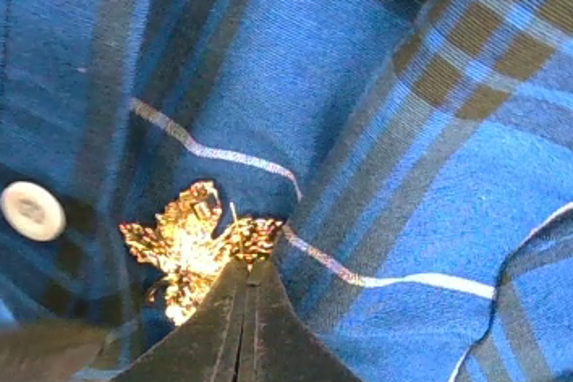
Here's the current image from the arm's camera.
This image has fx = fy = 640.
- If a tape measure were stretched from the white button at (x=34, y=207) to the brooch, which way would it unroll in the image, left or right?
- right
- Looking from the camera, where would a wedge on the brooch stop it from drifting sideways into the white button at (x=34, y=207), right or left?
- left
